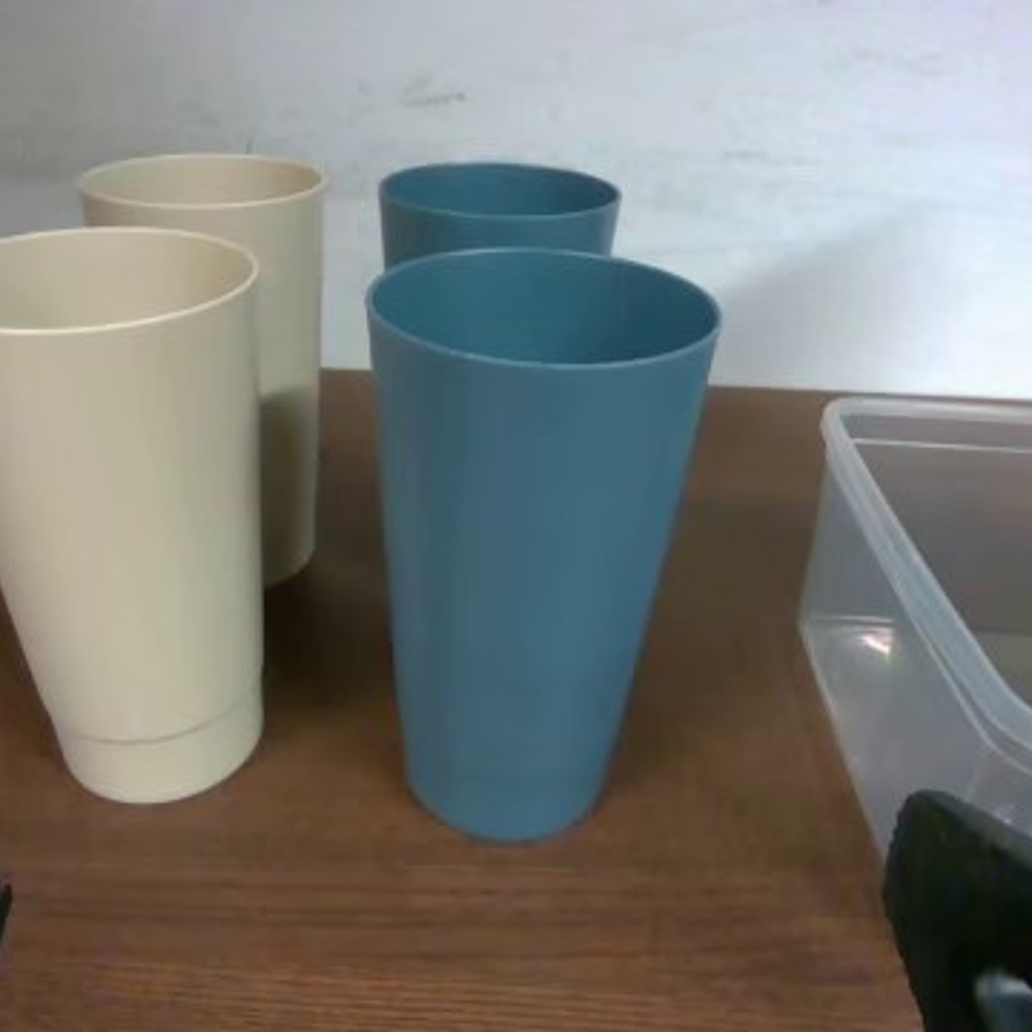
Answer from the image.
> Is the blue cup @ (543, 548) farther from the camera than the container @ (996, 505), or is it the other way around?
The more distant is the container.
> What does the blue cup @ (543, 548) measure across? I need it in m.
roughly 0.074 m
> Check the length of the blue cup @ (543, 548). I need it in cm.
Roughly 18.1 cm at its longest.
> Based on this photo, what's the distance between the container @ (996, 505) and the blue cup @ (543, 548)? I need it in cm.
Roughly 23.6 cm in a straight line.
